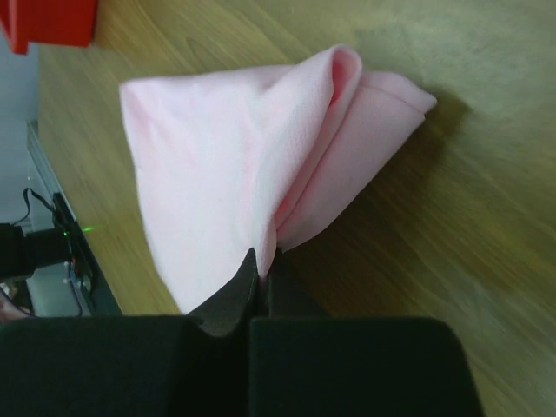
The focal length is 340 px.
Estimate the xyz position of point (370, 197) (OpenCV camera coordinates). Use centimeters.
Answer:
(4.8, -0.7, 18.2)

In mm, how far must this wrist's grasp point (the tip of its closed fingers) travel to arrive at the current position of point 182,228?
121

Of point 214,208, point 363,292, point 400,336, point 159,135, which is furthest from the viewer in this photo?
point 159,135

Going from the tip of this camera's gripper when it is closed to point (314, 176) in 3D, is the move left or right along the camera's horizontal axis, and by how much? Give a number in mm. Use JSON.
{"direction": "right", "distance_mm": 19}

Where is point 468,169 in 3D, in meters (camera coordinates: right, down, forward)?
(0.081, -0.017, 0.146)

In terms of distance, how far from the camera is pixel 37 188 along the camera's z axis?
2.466 feet

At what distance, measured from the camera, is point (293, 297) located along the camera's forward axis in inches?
3.54

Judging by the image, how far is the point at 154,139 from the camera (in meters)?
0.26

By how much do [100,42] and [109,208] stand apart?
20.2cm

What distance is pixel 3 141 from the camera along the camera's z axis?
0.69 m

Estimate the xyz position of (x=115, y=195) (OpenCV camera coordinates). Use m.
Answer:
(-0.209, -0.019, 0.430)

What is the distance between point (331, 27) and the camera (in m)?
0.18

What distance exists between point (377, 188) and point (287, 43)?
4.00 inches

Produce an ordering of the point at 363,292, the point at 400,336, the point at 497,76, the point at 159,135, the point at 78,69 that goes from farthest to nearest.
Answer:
the point at 78,69, the point at 159,135, the point at 363,292, the point at 497,76, the point at 400,336

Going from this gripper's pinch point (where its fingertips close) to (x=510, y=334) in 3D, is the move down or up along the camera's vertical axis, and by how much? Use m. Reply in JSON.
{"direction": "down", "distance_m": 0.034}

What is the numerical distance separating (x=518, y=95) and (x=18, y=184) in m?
0.96

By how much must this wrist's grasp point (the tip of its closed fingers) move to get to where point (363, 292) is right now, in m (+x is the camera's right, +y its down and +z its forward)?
(0.054, 0.027, 0.046)

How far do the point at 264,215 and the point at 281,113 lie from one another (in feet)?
0.18

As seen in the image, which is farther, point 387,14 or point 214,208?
point 214,208

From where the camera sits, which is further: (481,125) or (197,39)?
(197,39)

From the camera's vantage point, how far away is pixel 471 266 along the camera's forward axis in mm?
152

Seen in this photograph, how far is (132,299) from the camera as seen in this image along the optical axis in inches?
17.84

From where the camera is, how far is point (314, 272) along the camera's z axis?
0.718 feet

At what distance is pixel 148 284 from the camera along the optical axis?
40.9 centimetres

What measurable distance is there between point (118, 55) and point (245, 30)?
206mm

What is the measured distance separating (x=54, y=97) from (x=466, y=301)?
0.64 meters

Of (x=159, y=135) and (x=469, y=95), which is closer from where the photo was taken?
(x=469, y=95)
